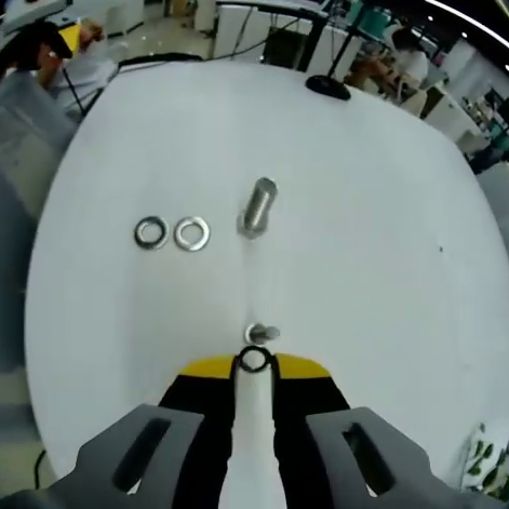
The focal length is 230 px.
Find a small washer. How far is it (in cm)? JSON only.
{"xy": [190, 222], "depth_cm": 22.0}
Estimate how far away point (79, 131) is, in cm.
24.7
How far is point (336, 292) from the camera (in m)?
0.221
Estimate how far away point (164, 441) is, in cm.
4.4
